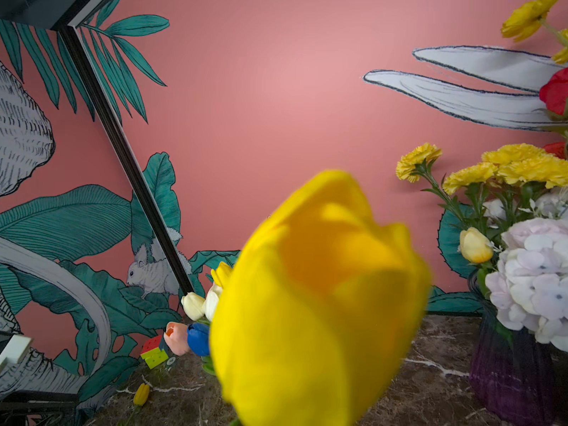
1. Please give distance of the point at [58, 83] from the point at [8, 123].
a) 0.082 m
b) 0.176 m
b)
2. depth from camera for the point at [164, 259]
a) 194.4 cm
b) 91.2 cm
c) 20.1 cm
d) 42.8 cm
b)
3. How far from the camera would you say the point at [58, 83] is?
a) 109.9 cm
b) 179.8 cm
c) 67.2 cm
c)
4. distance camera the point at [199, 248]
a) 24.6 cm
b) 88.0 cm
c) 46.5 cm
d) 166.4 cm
b)
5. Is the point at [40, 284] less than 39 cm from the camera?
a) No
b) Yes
a)
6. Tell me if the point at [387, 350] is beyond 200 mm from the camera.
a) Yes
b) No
b)
